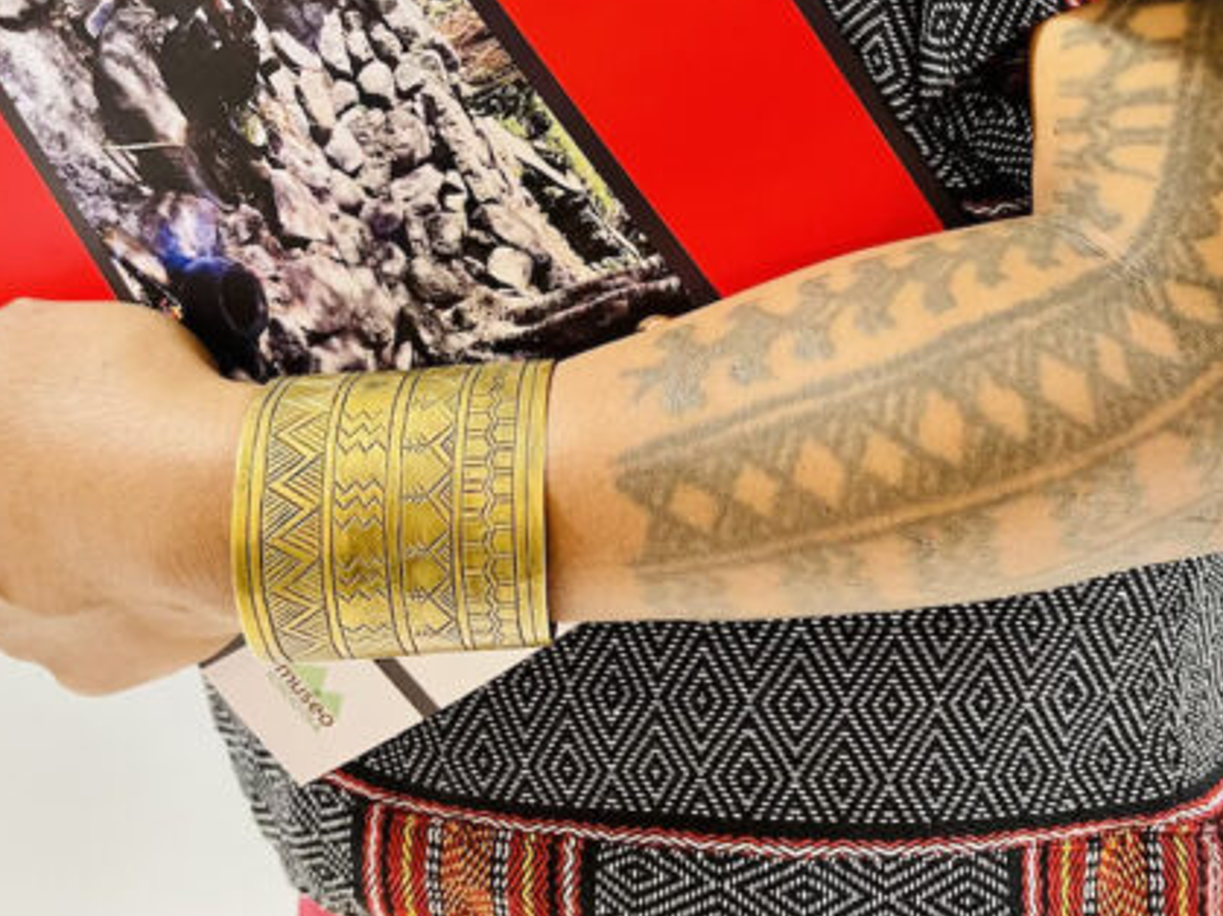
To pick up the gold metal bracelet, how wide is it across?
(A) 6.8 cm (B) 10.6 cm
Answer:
A
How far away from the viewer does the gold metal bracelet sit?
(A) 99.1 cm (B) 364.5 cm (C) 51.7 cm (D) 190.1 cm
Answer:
C
